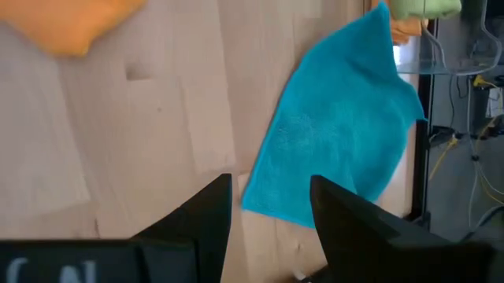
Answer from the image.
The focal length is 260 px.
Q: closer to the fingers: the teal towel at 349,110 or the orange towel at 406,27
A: The teal towel
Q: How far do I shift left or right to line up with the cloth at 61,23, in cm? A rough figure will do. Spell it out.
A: Left: fifteen centimetres
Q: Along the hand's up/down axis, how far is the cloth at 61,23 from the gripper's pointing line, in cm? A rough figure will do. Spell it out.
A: Up: seven centimetres
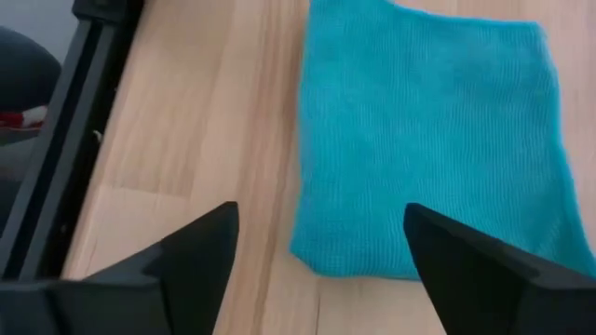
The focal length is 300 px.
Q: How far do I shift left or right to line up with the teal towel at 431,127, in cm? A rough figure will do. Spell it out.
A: Right: six centimetres
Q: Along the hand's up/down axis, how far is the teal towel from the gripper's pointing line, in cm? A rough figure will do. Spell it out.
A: Up: two centimetres
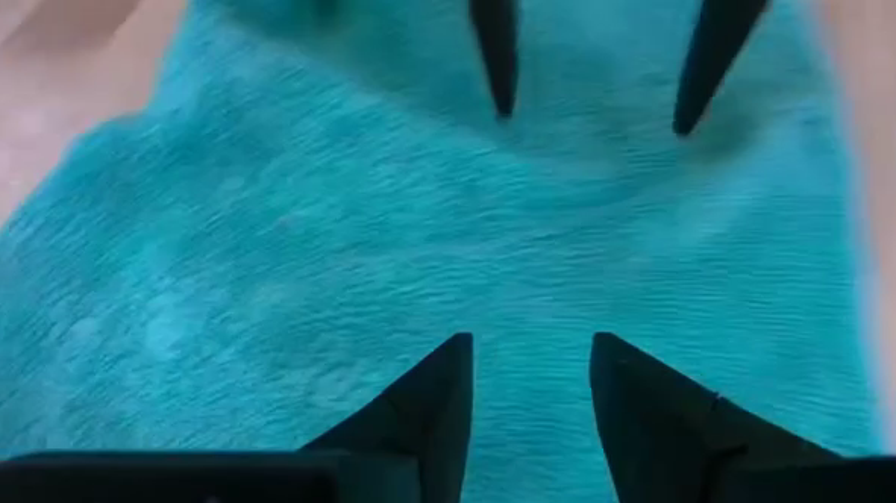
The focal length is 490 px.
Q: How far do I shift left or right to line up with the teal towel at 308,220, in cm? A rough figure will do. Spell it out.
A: Left: seven centimetres
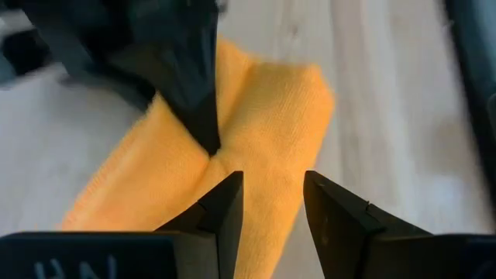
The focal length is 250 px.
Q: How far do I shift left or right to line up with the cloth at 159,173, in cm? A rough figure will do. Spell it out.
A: Left: six centimetres
